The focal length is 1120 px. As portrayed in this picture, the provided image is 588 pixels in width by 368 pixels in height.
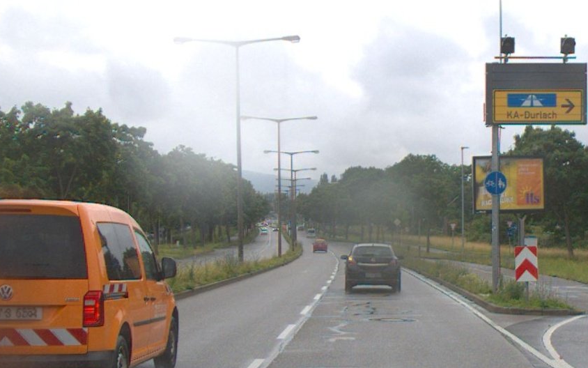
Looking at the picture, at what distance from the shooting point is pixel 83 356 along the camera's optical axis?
9229 mm

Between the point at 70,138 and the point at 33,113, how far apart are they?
2.63 m

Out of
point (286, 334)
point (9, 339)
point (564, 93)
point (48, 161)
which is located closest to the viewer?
point (9, 339)

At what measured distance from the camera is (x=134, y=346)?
11.0 m

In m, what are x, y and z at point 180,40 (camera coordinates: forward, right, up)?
(51.76, -5.04, 6.12)

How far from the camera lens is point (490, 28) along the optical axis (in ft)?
93.5

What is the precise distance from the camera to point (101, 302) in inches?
393

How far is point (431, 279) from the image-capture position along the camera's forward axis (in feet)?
153

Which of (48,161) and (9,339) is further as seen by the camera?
(48,161)

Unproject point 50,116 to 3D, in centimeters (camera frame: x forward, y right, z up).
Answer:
(7287, -1522, 401)

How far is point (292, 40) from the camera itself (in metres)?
51.3

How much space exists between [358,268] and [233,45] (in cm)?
2085

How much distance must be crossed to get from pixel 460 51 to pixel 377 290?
25.1ft

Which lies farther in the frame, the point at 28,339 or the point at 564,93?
the point at 564,93

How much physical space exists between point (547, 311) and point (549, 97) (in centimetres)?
656

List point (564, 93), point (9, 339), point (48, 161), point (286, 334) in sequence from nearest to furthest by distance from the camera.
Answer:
point (9, 339), point (286, 334), point (564, 93), point (48, 161)

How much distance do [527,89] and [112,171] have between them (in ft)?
162

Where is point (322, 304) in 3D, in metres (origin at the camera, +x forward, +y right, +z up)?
(26.74, 0.68, -2.72)

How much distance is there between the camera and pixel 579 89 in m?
28.4

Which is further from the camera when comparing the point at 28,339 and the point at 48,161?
the point at 48,161

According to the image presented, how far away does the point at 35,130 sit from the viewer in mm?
71491

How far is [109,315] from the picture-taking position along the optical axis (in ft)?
32.7

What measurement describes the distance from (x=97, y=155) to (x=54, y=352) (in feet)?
215
